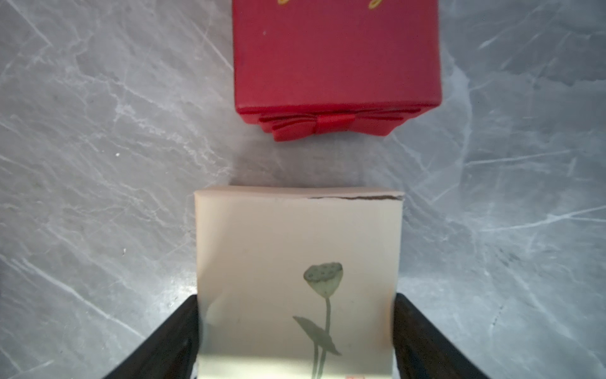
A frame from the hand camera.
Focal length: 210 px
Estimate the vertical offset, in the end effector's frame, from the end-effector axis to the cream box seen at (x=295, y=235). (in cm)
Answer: up by 3.2 centimeters
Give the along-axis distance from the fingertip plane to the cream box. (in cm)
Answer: 0.6 centimeters
